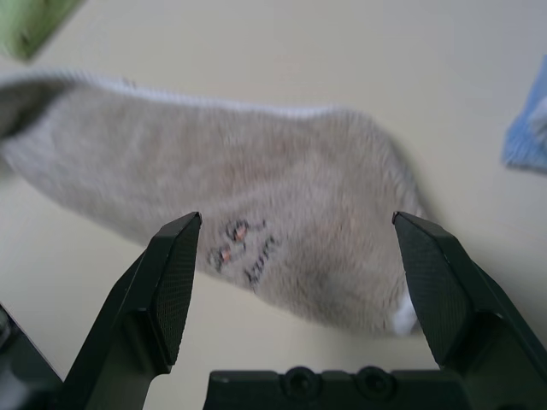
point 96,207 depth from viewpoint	29 cm
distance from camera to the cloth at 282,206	22 cm
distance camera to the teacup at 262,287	not in view
